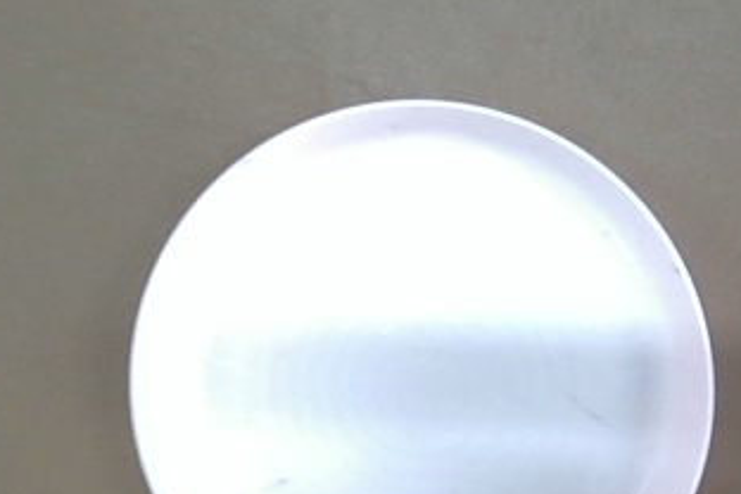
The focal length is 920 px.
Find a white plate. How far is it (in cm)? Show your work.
Location: (421, 312)
Opposite edges: (144, 300), (708, 434)
Apparent size = sqrt((708 - 144)^2 + (434 - 300)^2) = 580 px
Physical size: about 18.1 cm
Distance from the camera = focal length * physical size / apparent size = 920 * 18.1 / 580 = 28.7 cm
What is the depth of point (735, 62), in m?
0.28
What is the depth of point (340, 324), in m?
0.30
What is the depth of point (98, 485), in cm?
32.2
